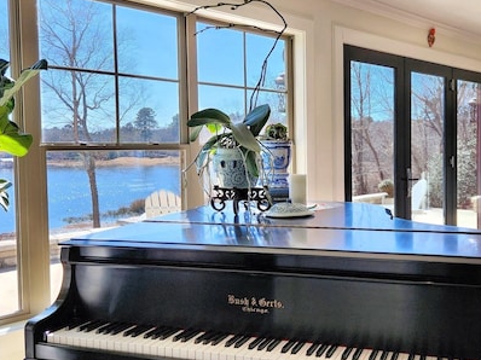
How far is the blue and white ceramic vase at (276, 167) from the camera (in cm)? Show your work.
Endpoints: (276, 140), (276, 202)
Physical span ~ 29.5 cm
Span in the image = 202 - 140 = 62 px
Focal length ~ 470 px
Distance = focal length * physical span / span in the image = 470 * 29.5 / 62 = 223.6 cm
